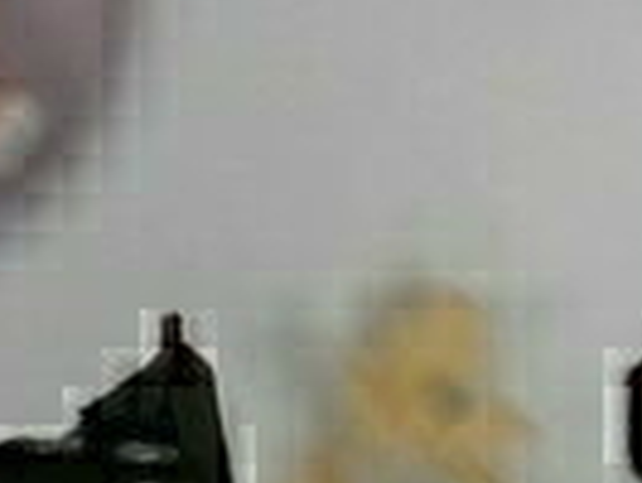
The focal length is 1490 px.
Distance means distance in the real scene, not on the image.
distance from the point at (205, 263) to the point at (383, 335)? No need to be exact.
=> 3 inches
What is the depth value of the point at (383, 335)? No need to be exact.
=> 24 inches
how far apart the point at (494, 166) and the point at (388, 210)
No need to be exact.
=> 2 inches
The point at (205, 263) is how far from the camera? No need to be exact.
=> 24 inches
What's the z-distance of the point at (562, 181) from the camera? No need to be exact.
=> 25 inches
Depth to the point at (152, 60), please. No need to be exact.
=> 24 inches
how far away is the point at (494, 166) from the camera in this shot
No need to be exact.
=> 25 inches
